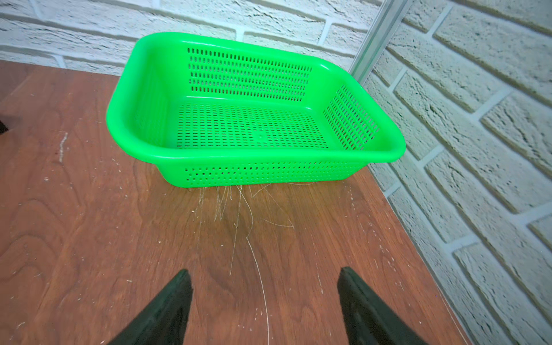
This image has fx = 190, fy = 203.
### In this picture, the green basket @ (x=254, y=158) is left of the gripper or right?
Left

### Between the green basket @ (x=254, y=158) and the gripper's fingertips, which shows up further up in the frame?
The green basket @ (x=254, y=158)

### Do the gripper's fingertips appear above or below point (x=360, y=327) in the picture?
Above

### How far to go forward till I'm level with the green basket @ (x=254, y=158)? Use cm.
12.7 centimeters

